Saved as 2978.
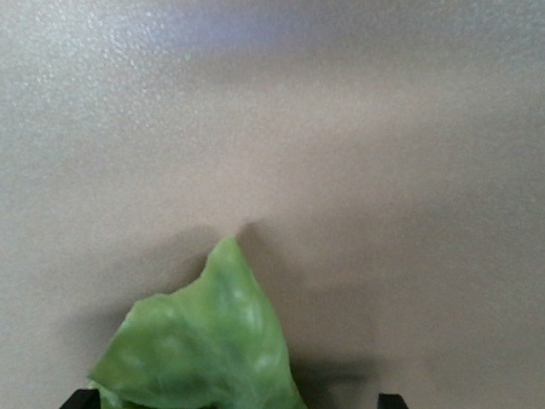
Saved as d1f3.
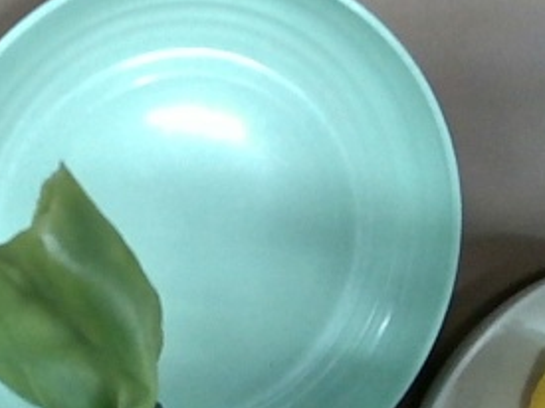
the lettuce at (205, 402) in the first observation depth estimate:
13.9 centimeters
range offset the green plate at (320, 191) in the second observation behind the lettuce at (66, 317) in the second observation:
16.6 centimeters
